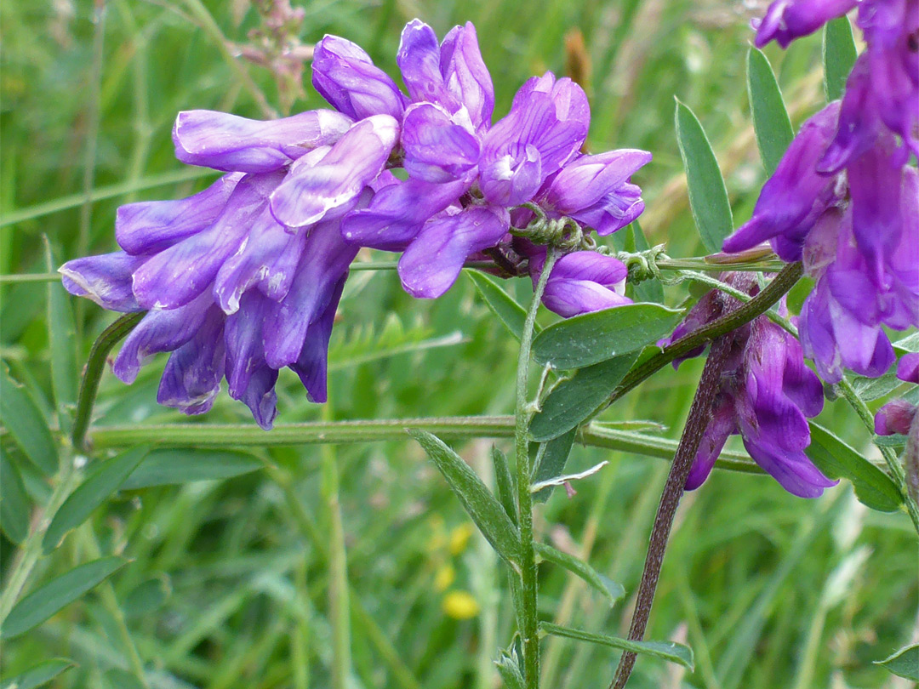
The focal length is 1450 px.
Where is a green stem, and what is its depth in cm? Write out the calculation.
Pixel: (384, 435)
Endpoints: (94, 429), (761, 471)
Size in pixels = sqrt((761 - 94)^2 + (471 - 429)^2) = 668 px
Actual size: about 6.1 cm
Distance from the camera = focal length * actual size / size in pixels = 1450 * 6.1 / 668 = 13.2 cm
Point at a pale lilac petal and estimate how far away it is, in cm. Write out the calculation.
Pixel: (252, 138)
Endpoints: (176, 144), (347, 128)
Size in pixels = sqrt((347 - 176)^2 + (144 - 128)^2) = 172 px
Actual size: about 1.3 cm
Distance from the camera = focal length * actual size / size in pixels = 1450 * 1.3 / 172 = 11.0 cm
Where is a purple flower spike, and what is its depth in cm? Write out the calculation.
Pixel: (759, 396)
Endpoints: (722, 276), (792, 493)
Size in pixels = sqrt((792 - 722)^2 + (493 - 276)^2) = 228 px
Actual size: about 1.8 cm
Distance from the camera = focal length * actual size / size in pixels = 1450 * 1.8 / 228 = 11.4 cm
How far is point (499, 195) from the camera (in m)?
0.105
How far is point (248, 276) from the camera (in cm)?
10.4
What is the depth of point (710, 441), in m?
0.114
